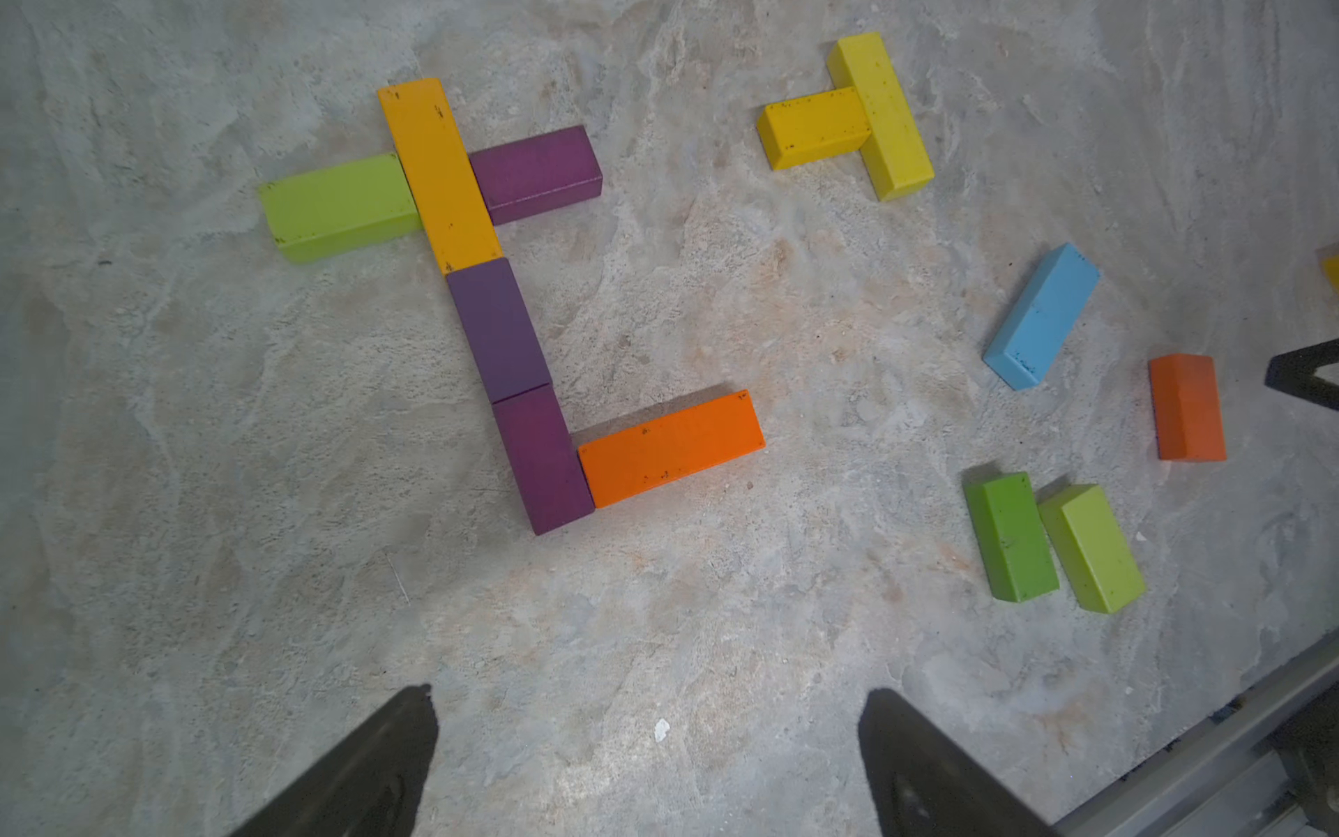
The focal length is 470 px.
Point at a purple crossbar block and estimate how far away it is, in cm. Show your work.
Location: (546, 466)
Opposite edges: (520, 394), (566, 523)
Apparent size = √((566 - 520)² + (523 - 394)²) = 137 px
True size ≈ 5.7 cm
Depth = focal length × true size / apparent size = 470 × 5.7 / 137 = 19.6 cm
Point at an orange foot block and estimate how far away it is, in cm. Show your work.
Location: (699, 437)
Opposite edges: (587, 478), (755, 415)
Apparent size = √((755 - 587)² + (478 - 415)²) = 179 px
True size ≈ 8.5 cm
Depth = focal length × true size / apparent size = 470 × 8.5 / 179 = 22.3 cm
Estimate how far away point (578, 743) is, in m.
0.206
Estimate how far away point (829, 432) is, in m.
0.246
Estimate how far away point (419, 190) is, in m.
0.212
